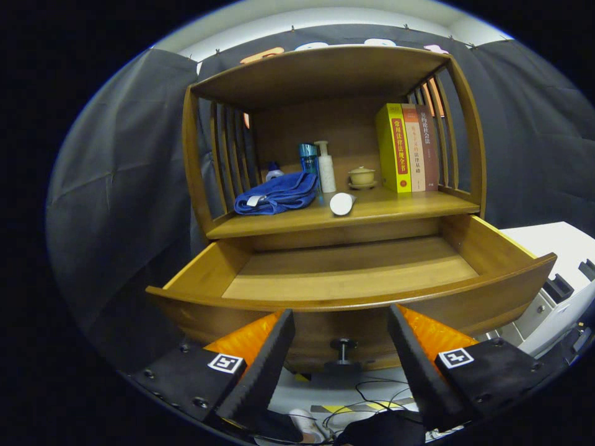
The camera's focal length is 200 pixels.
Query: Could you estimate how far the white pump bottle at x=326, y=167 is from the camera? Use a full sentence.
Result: The depth of the white pump bottle at x=326, y=167 is 65 centimeters.
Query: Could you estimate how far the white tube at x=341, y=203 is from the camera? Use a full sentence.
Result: The depth of the white tube at x=341, y=203 is 36 centimeters.
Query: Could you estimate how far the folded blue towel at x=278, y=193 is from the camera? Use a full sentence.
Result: The depth of the folded blue towel at x=278, y=193 is 49 centimeters.
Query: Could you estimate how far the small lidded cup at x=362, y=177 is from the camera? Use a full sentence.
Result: The depth of the small lidded cup at x=362, y=177 is 60 centimeters.
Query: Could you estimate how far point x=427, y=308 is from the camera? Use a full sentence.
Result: The depth of point x=427, y=308 is 13 centimeters.
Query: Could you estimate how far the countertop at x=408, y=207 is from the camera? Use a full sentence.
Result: The depth of the countertop at x=408, y=207 is 35 centimeters.
